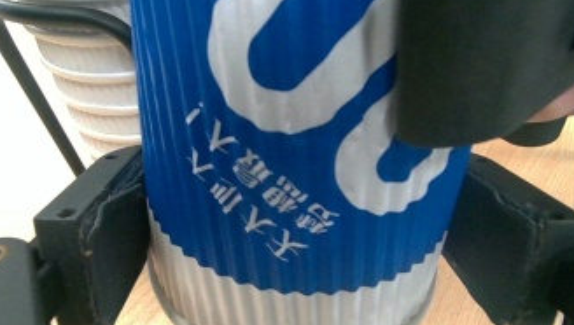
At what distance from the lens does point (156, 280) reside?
0.083 m

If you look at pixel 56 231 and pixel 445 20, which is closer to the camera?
pixel 445 20

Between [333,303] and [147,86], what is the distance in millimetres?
48

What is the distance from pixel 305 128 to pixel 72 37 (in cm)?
11.4

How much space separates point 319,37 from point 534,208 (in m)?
0.053

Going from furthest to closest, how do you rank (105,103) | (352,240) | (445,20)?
(105,103), (352,240), (445,20)

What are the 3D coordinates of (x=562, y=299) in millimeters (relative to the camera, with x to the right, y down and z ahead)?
(50, 25, 70)

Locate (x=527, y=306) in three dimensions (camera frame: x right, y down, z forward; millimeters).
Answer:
(45, 27, 73)

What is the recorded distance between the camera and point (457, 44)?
4.0cm

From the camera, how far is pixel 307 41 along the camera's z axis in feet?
0.155

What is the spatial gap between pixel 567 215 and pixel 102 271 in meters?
0.085

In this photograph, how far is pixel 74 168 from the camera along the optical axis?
0.633 feet

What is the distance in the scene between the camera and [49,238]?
0.206 ft

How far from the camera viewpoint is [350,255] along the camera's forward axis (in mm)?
62

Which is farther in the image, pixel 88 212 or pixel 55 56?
pixel 55 56

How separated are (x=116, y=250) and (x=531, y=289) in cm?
7.9

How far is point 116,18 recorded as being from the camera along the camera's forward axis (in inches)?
4.78

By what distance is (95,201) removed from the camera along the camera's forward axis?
6.9 centimetres

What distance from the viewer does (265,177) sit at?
0.183ft

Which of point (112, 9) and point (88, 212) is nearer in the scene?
point (88, 212)

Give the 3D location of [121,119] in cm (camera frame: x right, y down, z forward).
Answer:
(-6.8, -1.8, 15.3)

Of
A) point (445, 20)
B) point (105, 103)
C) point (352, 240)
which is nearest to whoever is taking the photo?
point (445, 20)
